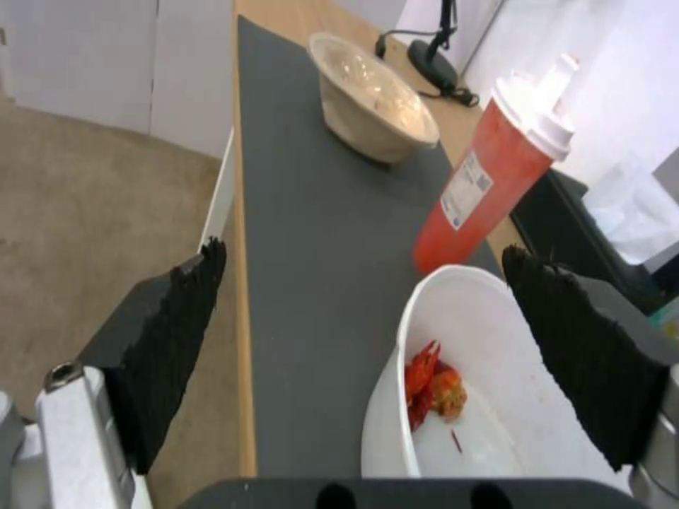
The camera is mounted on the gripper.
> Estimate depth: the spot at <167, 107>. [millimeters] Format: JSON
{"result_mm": 1293}
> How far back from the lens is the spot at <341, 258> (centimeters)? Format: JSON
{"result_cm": 38.1}
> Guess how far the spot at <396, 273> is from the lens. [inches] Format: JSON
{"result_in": 16.1}
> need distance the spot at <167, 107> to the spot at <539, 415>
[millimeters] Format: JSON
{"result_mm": 1391}
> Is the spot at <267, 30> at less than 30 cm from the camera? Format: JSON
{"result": false}
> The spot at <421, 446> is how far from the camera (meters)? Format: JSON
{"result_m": 0.299}
